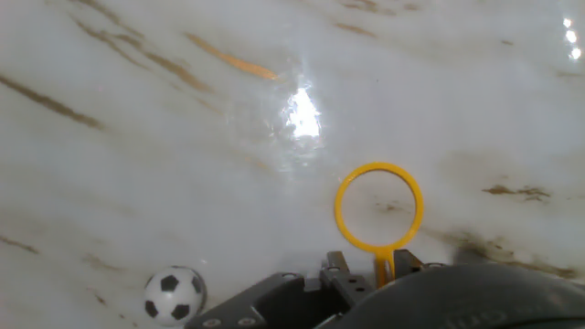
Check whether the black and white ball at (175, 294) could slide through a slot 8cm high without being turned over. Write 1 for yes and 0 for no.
1

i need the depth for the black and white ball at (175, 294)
That's 24.2cm.

